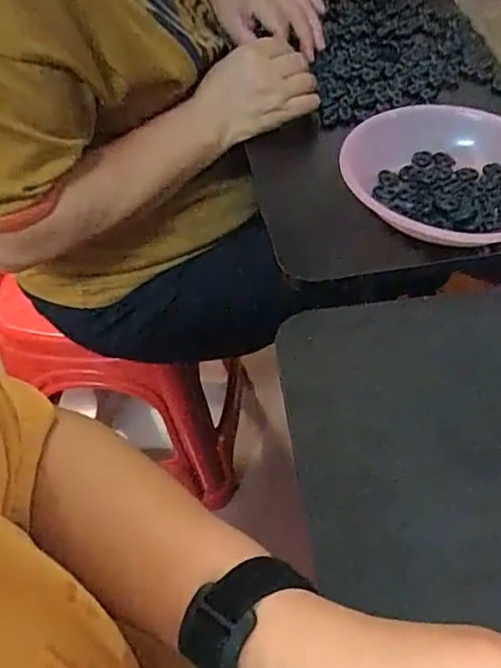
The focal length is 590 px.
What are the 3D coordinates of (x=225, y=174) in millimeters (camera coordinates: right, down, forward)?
(-22, -164, 624)

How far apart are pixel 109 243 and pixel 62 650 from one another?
1.444 ft

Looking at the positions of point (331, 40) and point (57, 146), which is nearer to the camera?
point (57, 146)

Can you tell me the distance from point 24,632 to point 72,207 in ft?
1.18

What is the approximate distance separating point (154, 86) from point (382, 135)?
0.21 meters

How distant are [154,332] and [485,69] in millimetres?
484

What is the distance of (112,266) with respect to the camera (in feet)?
2.09

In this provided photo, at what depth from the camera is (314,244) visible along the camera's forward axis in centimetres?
67.9

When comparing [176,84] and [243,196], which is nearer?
[176,84]

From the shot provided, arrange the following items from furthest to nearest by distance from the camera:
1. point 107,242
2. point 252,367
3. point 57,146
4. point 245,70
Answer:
point 252,367
point 107,242
point 245,70
point 57,146

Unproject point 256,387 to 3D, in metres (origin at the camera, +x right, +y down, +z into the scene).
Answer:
(0.016, 0.116, 1.265)

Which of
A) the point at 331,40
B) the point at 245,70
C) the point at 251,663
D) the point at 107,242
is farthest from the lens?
the point at 331,40

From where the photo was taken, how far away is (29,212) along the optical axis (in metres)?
0.49

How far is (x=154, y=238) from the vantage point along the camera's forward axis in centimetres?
63.2

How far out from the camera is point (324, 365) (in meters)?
0.46

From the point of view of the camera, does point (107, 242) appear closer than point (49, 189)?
No

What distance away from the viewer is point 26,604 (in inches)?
9.47

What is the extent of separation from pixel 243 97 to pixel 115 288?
235 millimetres

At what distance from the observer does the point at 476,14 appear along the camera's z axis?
2.547 feet

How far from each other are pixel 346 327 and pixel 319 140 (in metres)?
0.24

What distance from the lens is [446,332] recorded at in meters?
0.45

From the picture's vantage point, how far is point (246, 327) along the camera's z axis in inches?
28.28

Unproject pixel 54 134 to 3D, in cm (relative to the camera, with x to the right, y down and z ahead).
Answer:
(-14.3, -14.8, 47.1)
